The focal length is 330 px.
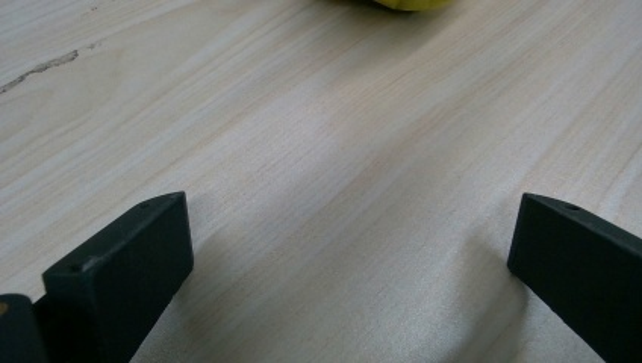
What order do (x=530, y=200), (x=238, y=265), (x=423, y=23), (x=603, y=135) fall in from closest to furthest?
(x=530, y=200) < (x=238, y=265) < (x=603, y=135) < (x=423, y=23)

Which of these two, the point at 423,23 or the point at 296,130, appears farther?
the point at 423,23

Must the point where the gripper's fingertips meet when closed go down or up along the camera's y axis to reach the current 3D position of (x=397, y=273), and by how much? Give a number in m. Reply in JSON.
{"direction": "down", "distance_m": 0.020}

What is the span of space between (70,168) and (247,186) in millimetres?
63

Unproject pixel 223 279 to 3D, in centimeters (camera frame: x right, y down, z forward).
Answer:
(-2.9, 2.9, 9.7)

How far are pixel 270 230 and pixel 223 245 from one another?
0.049 feet

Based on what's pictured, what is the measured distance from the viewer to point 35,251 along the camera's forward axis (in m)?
0.100

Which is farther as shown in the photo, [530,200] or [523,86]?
[523,86]

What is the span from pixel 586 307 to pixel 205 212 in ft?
0.331

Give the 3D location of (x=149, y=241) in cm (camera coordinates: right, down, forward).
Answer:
(-3.5, 1.2, 6.6)

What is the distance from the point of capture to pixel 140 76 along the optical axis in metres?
0.132

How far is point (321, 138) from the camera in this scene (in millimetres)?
119

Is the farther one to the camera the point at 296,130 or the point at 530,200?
the point at 296,130

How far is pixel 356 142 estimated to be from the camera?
118 millimetres

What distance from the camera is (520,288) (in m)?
0.096

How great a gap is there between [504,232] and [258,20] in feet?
0.429

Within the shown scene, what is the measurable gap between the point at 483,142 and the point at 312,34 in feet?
0.275

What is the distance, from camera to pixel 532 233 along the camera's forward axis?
7.9 centimetres

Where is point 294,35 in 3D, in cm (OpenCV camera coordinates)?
(-1.2, -6.4, 14.2)

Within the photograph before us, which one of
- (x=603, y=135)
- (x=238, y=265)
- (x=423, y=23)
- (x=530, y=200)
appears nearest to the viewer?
(x=530, y=200)

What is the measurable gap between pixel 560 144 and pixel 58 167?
17.8 centimetres

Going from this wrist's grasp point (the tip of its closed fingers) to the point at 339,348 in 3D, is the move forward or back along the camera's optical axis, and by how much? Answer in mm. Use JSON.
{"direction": "back", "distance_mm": 24}

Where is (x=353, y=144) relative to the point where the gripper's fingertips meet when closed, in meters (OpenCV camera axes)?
(0.002, -0.021, 0.004)

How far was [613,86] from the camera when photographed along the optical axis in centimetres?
13.0

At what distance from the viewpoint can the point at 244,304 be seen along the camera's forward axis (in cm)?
9.4

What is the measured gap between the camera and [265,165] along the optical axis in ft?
0.374

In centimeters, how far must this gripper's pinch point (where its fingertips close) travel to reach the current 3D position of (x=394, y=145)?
2.7
